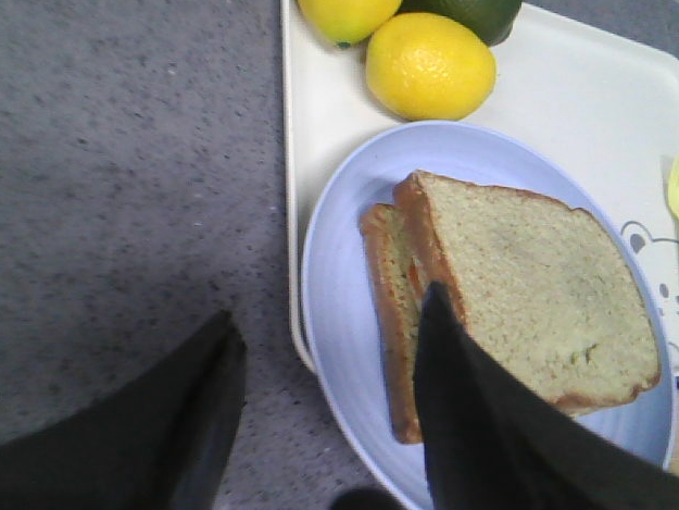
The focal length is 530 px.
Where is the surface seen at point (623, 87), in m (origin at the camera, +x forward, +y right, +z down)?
(0.437, 0.234, -0.138)

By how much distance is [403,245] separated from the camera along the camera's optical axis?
0.264 m

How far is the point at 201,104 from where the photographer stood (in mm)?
275

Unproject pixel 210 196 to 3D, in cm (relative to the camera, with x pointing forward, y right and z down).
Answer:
(26.7, -6.5, -2.9)

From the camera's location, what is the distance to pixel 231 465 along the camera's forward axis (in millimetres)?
242

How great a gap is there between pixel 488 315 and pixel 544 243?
0.218ft

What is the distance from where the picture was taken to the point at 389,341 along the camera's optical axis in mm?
253

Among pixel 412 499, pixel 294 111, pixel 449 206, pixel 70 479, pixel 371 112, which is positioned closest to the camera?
pixel 70 479

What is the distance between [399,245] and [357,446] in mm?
97

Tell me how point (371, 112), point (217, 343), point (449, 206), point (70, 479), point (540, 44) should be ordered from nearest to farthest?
point (70, 479), point (217, 343), point (449, 206), point (371, 112), point (540, 44)

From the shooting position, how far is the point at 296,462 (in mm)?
254

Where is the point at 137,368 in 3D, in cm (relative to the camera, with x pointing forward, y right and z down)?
(23.5, -8.7, 4.9)

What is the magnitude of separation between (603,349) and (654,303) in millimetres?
80

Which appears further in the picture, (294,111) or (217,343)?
(294,111)

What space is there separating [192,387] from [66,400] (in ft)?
0.539

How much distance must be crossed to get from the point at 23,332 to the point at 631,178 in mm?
413

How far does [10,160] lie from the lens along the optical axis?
0.231m

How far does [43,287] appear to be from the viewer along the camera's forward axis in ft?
0.744

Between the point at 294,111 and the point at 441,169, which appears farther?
the point at 441,169

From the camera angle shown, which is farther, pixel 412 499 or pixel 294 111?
pixel 294 111

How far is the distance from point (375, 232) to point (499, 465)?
0.192 meters

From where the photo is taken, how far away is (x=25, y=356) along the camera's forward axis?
8.61 inches

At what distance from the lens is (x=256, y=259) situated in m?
0.270
